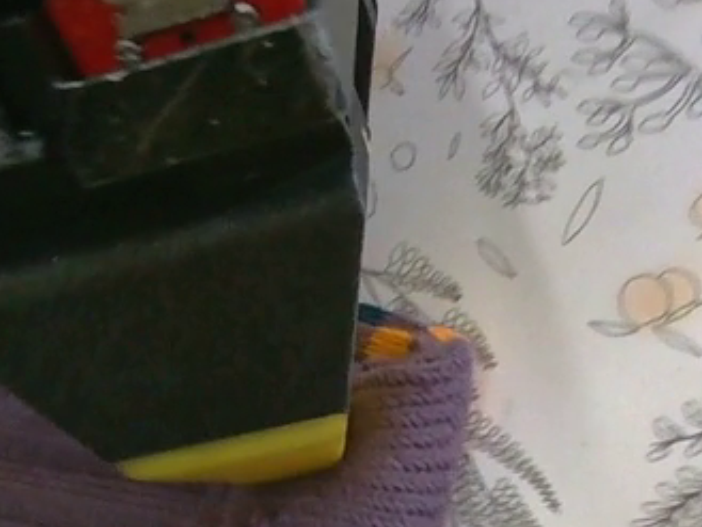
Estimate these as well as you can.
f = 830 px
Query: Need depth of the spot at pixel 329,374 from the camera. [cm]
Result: 11 centimeters
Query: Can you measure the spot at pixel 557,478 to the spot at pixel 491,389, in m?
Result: 0.02 meters
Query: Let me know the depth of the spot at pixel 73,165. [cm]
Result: 7 centimeters
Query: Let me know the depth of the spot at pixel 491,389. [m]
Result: 0.15 meters
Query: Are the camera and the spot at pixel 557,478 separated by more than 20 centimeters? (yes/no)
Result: no
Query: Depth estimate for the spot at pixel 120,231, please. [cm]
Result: 10 centimeters
